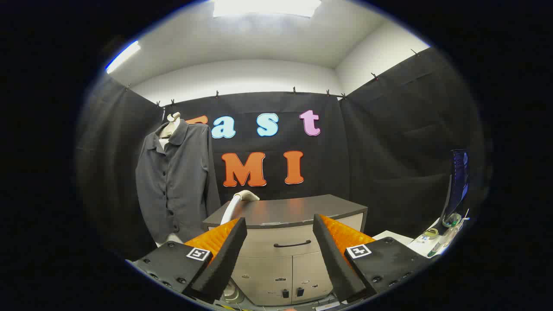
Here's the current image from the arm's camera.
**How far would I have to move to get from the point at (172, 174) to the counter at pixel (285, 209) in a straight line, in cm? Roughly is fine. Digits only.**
54

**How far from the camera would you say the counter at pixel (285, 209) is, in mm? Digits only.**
565

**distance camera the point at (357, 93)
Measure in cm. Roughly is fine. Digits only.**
116

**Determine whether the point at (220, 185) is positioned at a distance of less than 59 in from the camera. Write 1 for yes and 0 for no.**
1

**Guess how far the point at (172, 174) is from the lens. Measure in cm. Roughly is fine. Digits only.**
50

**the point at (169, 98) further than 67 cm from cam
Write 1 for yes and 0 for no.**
1

